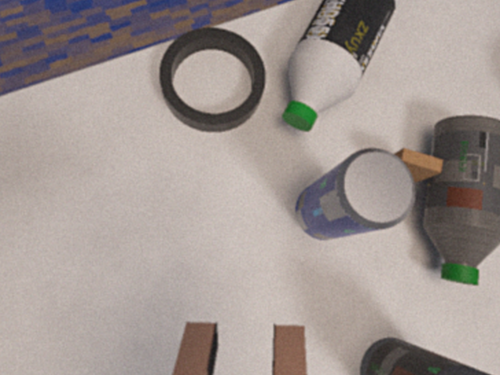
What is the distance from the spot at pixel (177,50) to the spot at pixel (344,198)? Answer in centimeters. 22.0 centimetres
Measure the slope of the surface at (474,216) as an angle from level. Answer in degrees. 19 degrees
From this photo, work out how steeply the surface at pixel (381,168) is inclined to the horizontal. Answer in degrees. 0 degrees
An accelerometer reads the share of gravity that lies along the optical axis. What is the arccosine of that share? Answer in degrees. 12 degrees
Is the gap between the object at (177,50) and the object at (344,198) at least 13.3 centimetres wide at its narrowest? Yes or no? No
